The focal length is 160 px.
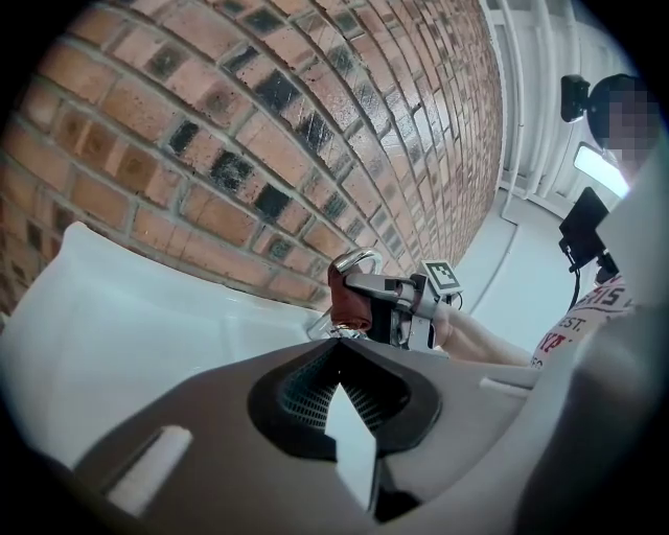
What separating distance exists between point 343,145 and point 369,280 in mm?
225

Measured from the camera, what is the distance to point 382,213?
36.5 cm

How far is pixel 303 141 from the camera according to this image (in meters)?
0.192

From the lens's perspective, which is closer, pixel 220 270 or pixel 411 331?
pixel 411 331

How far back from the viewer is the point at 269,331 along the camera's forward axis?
29.8 centimetres

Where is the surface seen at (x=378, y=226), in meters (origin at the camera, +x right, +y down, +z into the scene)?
(0.110, -0.101, 0.385)

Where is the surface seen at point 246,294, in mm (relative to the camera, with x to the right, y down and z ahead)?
(-171, 54, 277)

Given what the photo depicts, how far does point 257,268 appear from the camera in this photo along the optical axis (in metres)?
0.266

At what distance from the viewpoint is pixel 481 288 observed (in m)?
1.192

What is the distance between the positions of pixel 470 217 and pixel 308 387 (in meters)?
1.316

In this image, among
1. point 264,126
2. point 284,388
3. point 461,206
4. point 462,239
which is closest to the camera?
point 284,388

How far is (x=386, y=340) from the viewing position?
0.761 ft

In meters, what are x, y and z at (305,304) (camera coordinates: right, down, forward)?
(-0.076, 0.099, 0.395)

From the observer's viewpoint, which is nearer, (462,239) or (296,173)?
(296,173)

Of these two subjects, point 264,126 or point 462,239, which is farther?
point 462,239

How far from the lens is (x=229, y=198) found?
0.183 meters

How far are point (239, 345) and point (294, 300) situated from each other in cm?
15.6

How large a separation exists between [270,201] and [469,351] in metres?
0.369

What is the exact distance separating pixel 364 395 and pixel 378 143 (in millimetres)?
366

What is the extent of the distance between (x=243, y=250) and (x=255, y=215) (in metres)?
0.061

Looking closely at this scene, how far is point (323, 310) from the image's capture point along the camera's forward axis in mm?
454

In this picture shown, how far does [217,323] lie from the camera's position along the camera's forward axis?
222 millimetres

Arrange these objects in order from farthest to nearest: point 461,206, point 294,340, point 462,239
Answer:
point 462,239
point 461,206
point 294,340
